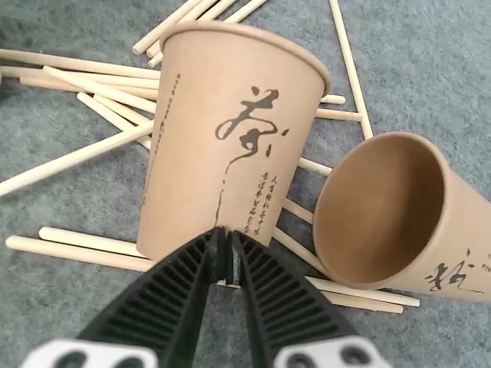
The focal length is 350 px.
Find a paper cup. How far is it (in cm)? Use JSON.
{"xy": [401, 224], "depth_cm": 19.0}
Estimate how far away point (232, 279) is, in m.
0.118
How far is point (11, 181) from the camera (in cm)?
14.7
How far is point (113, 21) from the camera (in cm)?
19.5
